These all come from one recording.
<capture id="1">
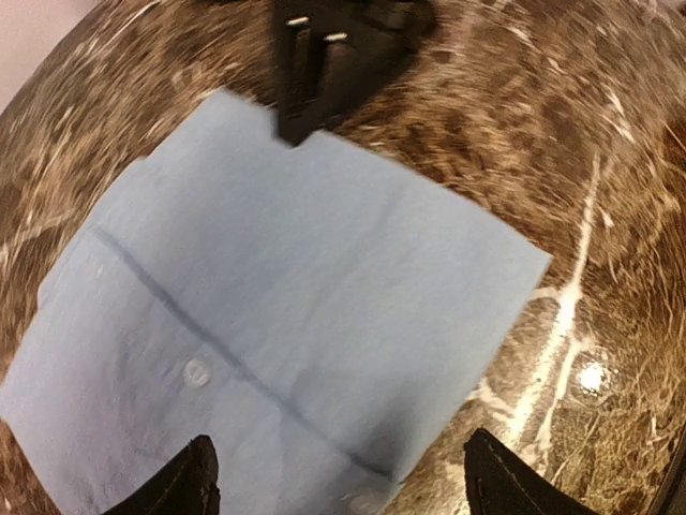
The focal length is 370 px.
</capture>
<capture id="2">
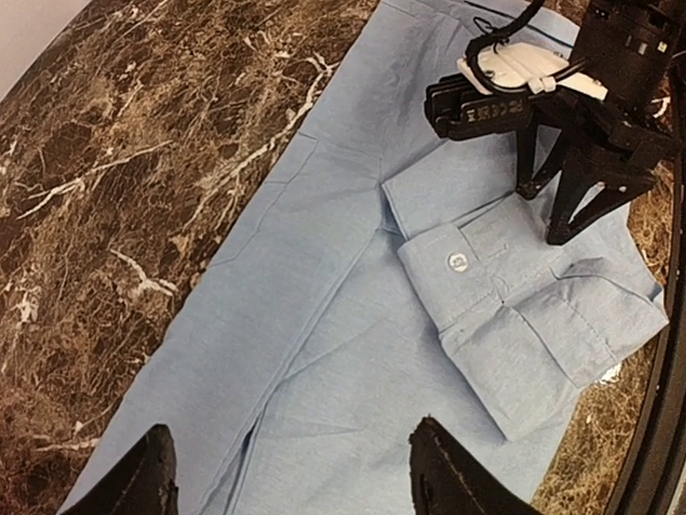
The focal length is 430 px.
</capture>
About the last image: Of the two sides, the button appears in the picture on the right.
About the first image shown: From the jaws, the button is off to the left as seen in the photo.
